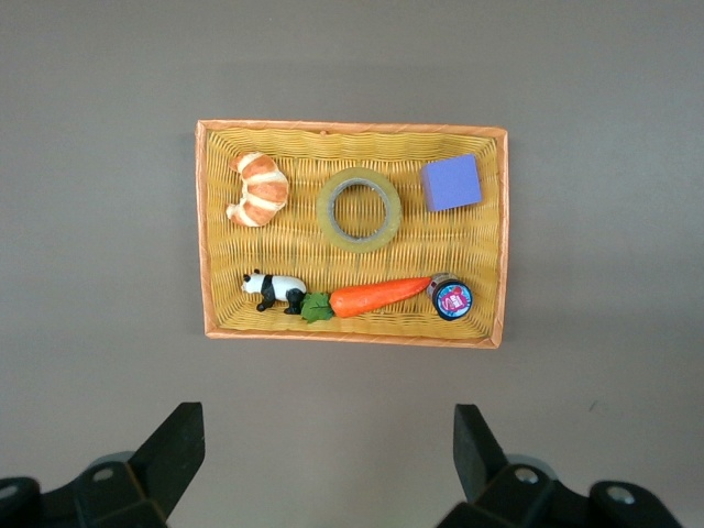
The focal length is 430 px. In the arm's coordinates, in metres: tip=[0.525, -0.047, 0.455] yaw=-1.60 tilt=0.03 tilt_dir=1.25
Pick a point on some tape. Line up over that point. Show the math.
Tape: pixel (345, 178)
Going straight down, the gripper lands at: (357, 288)
Error right in the picture ≈ -0.012 m
Error up in the picture ≈ 0.149 m
Picture right, in the arm's axes = (cos(yaw), sin(yaw)) = (cos(-1.60), sin(-1.60)) = (-0.029, -1.000)
Picture up, in the arm's axes = (-sin(yaw), cos(yaw)) = (1.000, -0.029)
Move = error right * picture right + error up * picture up = -0.012 * (-0.029, -1.000) + 0.149 * (1.000, -0.029) = (0.149, 0.008) m
Goal = tip + move = (0.525, -0.047) + (0.149, 0.008) = (0.674, -0.039) m
Length of the move = sqrt(0.149^2 + 0.008^2) = 0.149 m
Already lined up (within 0.02 m)? 0.149 >= 0.02, so no
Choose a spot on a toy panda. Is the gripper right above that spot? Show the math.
Toy panda: pixel (275, 286)
Going straight down, the gripper lands at: (357, 288)
Error right in the picture ≈ -0.114 m
Error up in the picture ≈ 0.006 m
Picture right, in the arm's axes = (cos(yaw), sin(yaw)) = (cos(-1.60), sin(-1.60)) = (-0.029, -1.000)
Picture up, in the arm's axes = (-sin(yaw), cos(yaw)) = (1.000, -0.029)
Move = error right * picture right + error up * picture up = -0.114 * (-0.029, -1.000) + 0.006 * (1.000, -0.029) = (0.009, 0.114) m
Goal = tip + move = (0.525, -0.047) + (0.009, 0.114) = (0.534, 0.067) m
Length of the move = sqrt(0.009^2 + 0.114^2) = 0.114 m
Lined up (within 0.02 m)? 0.114 >= 0.02, so no
